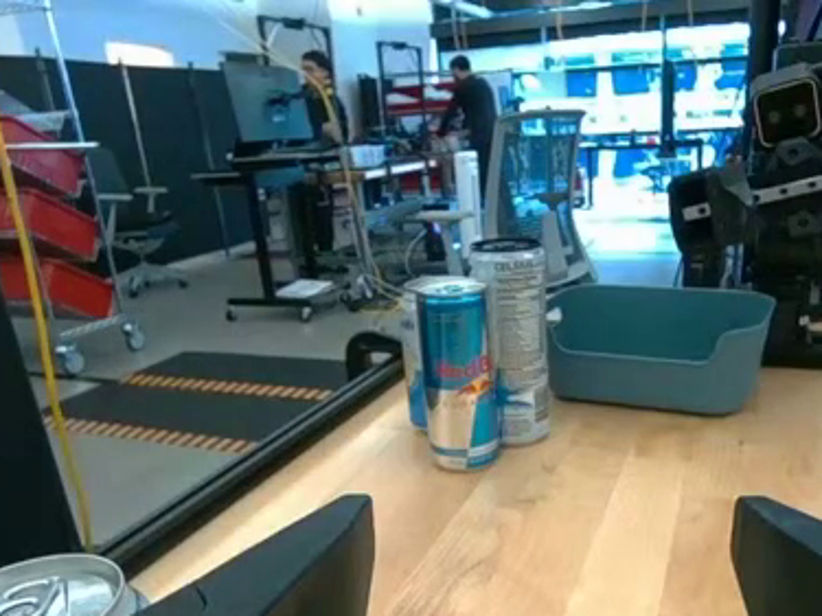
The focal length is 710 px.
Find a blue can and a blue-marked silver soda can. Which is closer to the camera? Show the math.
Blue can: pixel (450, 297), depth ≈ 52.5 cm
Blue-marked silver soda can: pixel (51, 599), depth ≈ 20.1 cm
Depths: 20.1 < 52.5
Closer to the camera: blue-marked silver soda can
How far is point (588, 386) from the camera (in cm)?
67.9
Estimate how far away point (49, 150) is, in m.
3.415
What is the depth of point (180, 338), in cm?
386.3
